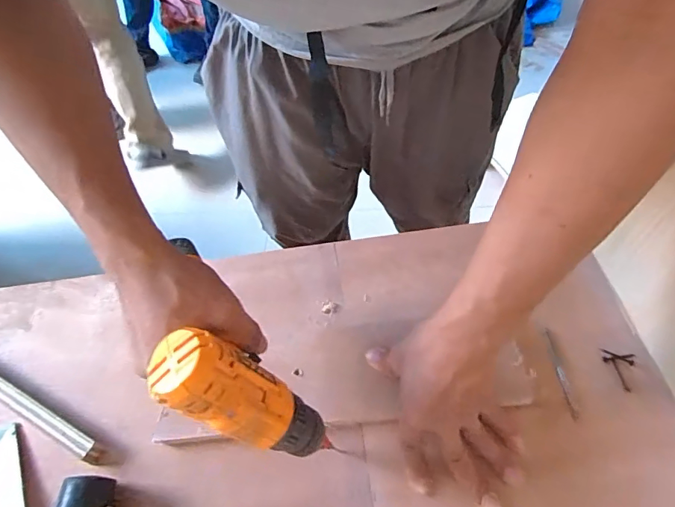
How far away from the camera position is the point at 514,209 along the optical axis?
1.037 ft

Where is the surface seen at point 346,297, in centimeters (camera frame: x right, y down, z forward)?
(1.1, 5.2, 57.0)

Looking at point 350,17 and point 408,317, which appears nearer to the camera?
point 350,17

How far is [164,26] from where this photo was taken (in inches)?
76.10

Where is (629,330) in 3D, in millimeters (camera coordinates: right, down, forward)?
(328, 83, 520)

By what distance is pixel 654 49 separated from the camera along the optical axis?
0.231 meters

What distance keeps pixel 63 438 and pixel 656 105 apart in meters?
0.576

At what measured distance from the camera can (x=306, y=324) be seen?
54.8cm

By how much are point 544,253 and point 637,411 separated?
0.274 m

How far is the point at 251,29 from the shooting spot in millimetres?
481

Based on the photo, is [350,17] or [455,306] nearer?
[350,17]

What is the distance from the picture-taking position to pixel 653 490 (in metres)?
0.443

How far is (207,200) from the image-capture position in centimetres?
162.4

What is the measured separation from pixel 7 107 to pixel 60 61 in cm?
5.3

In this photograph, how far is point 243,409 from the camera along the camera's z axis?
313 mm

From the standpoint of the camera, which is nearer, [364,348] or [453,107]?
[364,348]

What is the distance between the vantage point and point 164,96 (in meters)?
1.933

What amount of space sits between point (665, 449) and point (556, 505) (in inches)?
4.90

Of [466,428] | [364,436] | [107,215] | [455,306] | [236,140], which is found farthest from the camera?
[236,140]

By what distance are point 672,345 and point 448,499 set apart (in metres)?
0.273

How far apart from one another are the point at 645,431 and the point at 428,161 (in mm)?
413

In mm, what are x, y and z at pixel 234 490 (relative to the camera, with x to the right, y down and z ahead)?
(-104, 234, 475)

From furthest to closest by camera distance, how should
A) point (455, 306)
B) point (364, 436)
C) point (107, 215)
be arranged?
point (364, 436) → point (455, 306) → point (107, 215)
